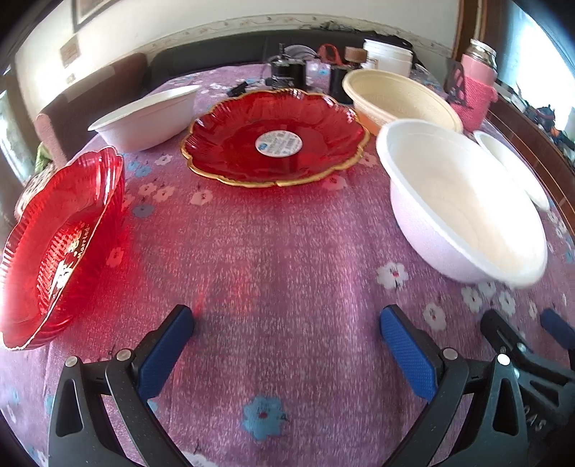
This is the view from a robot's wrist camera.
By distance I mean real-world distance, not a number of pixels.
The spot at x=171, y=378 lies at a distance from the spot at x=122, y=341 of about four centimetres.
Relative to the camera, the spot at x=122, y=341 sits at a depth of ten centimetres.
The estimated depth of the spot at x=305, y=425 from the camera is eight centimetres.
Of the spot at x=235, y=221 and the spot at x=229, y=59, the one farther from the camera is the spot at x=229, y=59.
From the lens, the spot at x=199, y=160 is about sixteen centimetres away.
